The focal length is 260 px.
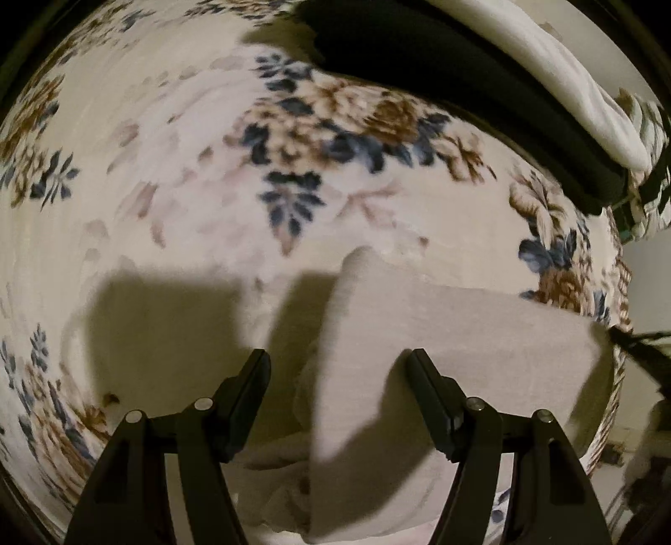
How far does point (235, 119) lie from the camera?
14.3cm

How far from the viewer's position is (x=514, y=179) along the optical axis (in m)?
0.20

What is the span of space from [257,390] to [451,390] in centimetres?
7.4

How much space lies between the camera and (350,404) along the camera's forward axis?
0.304 feet

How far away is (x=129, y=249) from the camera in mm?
118

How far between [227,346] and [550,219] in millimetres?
325

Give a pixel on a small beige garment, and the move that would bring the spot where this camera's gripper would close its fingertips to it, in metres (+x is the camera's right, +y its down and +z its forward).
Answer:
(440, 336), offset (0.057, -0.006, -0.001)

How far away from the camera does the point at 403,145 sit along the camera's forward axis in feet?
0.56

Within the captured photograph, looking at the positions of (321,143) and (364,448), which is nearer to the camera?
(364,448)

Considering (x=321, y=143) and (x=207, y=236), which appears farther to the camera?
(x=321, y=143)

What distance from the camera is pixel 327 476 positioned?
8.0cm

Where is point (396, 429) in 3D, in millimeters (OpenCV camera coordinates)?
(26, 62, 94)

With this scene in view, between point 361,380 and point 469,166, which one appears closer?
point 361,380

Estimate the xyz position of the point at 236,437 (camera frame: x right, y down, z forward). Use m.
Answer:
(-0.032, 0.050, 0.068)

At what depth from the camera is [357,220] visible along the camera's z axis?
152 millimetres

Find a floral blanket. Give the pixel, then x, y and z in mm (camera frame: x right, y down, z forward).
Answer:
[209,147], at (-83, -90, 137)

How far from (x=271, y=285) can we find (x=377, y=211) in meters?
0.08

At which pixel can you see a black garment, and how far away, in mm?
(440, 80), 164 mm

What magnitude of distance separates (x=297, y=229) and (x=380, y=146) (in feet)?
0.29

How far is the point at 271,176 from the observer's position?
14.5 cm
